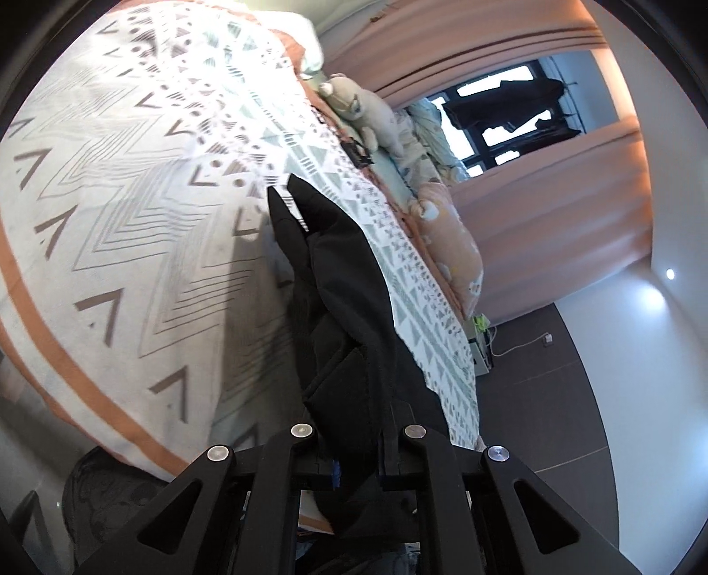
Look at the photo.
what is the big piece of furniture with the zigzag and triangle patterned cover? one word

bed

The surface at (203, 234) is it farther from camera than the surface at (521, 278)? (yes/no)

no

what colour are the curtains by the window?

pinkish peach

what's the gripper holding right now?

it's holding a piece of black fabric.

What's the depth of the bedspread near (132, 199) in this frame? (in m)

approx. 0.16 metres

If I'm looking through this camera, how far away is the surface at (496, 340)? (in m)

approx. 2.08 metres

